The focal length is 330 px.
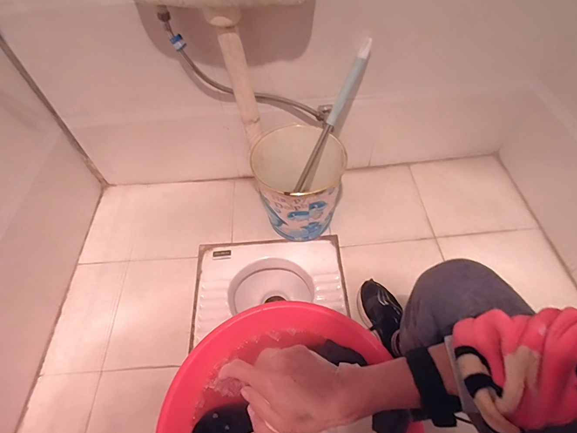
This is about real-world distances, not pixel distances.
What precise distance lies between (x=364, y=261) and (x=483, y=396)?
690 mm

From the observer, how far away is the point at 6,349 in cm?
78.0

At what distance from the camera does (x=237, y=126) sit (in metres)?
1.022

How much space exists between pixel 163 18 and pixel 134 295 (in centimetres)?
71.5

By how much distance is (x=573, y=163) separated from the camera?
0.887 meters

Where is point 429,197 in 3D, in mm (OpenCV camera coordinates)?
(470, -62, 1112)

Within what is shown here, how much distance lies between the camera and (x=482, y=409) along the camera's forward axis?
296 mm

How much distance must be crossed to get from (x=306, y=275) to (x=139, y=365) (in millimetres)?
501

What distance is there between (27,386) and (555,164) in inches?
59.72

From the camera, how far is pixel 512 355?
0.296 m

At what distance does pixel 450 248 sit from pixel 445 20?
0.619 meters

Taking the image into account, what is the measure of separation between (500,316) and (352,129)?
0.886 metres

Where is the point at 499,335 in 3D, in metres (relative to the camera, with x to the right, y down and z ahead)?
(0.197, 0.111, 0.312)

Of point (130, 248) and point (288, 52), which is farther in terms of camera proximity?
point (130, 248)

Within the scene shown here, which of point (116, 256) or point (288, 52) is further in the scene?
point (116, 256)

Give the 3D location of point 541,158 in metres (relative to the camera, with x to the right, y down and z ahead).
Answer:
(0.779, -0.178, 1.029)

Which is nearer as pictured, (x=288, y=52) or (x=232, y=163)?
(x=288, y=52)

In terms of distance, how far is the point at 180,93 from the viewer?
0.941m

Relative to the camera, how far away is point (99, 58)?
2.796 feet

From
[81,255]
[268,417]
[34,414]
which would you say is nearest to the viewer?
[268,417]

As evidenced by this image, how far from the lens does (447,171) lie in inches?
46.31

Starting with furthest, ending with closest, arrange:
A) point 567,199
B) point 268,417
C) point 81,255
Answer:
1. point 81,255
2. point 567,199
3. point 268,417

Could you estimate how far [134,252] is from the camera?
3.399ft
